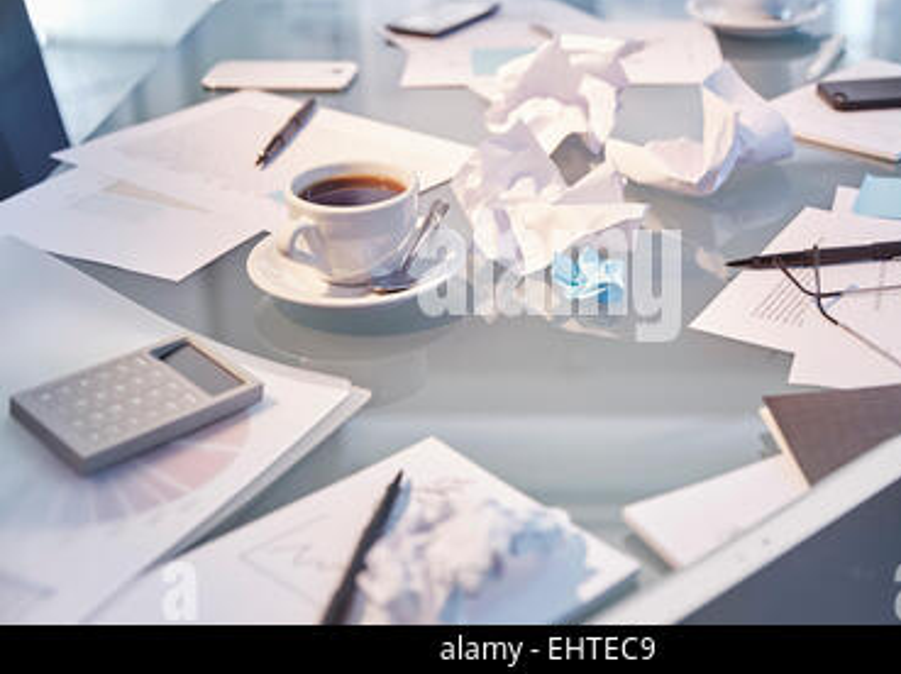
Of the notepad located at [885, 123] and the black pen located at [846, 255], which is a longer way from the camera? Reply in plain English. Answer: It's the notepad.
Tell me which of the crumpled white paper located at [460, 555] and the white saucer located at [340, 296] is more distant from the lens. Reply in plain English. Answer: The white saucer lies farther out.
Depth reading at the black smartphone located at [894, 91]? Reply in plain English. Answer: I'd say 1.415 m.
